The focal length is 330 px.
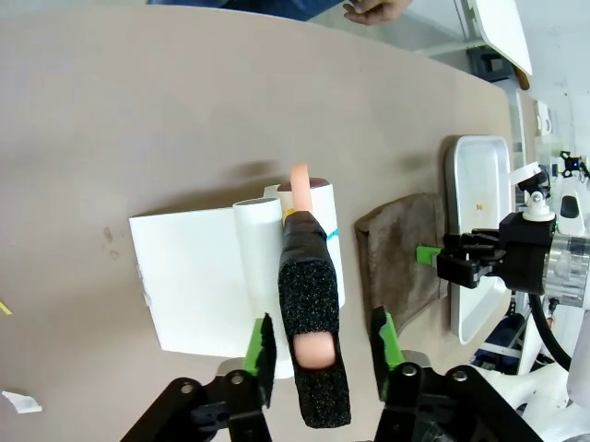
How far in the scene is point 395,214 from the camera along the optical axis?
0.376m

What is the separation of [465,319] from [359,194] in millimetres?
393

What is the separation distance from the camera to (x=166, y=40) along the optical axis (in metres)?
0.214

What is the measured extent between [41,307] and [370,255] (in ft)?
0.998

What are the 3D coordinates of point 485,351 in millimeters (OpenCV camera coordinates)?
(1266, 836, 1878)

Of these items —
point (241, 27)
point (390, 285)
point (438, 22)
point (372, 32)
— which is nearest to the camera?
point (241, 27)

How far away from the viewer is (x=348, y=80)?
33.3 cm

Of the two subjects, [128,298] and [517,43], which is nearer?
[128,298]

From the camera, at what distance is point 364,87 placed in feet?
1.147

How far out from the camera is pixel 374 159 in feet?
1.203

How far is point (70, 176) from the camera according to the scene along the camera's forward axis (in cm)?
18.5

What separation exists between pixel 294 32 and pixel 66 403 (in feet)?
1.230

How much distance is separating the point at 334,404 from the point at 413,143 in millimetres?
370

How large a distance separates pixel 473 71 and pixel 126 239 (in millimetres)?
3318

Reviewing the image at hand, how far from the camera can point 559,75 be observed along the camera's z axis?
7.233 feet

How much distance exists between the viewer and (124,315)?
0.701 ft

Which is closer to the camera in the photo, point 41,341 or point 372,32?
point 41,341

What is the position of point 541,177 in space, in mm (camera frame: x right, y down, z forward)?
(263, -52, 287)

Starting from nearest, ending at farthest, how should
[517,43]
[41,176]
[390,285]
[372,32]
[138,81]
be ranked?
[41,176] → [138,81] → [390,285] → [517,43] → [372,32]

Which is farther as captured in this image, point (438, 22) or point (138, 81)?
point (438, 22)

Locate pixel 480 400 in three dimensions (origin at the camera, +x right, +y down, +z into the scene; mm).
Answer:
(54, 51, 78)

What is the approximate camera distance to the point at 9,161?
0.156m

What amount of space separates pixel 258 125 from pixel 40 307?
0.220m
